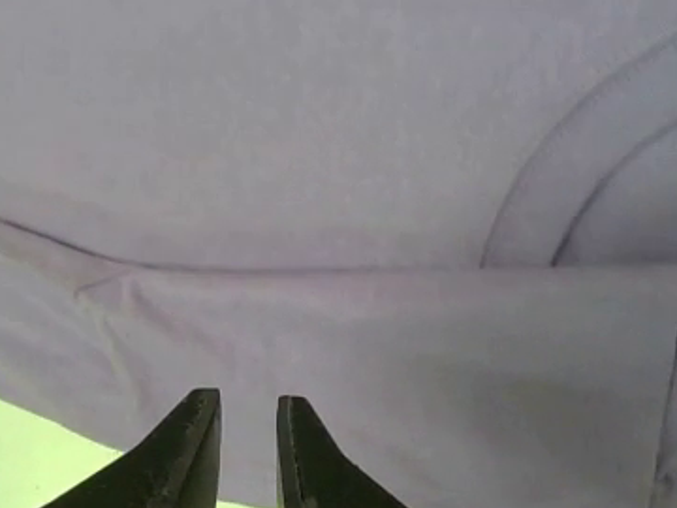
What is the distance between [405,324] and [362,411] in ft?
0.13

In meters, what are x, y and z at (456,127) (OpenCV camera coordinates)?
(0.035, -0.038, 0.231)

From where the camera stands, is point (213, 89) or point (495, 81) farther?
point (213, 89)

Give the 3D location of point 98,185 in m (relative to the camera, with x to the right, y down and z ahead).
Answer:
(-0.095, -0.027, 0.290)

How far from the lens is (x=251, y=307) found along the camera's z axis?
27.6 centimetres

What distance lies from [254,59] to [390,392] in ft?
0.41

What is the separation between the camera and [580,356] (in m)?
0.23

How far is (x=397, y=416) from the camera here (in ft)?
0.87

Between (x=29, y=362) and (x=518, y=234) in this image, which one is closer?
(x=518, y=234)

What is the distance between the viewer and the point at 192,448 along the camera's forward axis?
0.11 metres

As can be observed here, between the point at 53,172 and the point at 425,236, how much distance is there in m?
0.16

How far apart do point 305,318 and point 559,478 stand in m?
0.10

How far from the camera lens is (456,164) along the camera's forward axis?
23.4 cm

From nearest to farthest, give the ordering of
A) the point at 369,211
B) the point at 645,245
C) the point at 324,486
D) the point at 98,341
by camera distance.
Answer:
the point at 324,486, the point at 645,245, the point at 369,211, the point at 98,341

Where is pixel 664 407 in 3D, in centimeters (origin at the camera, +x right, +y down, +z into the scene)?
(9.8, 4.7, 22.6)

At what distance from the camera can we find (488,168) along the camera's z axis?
0.756ft

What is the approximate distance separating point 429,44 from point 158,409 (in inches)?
7.27

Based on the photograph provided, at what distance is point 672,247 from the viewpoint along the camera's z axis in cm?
21.7

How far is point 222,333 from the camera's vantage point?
0.28m

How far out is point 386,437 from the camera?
269 millimetres

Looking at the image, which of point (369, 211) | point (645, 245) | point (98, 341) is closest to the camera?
point (645, 245)

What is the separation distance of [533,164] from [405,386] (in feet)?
0.29

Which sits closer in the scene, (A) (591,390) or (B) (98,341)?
(A) (591,390)
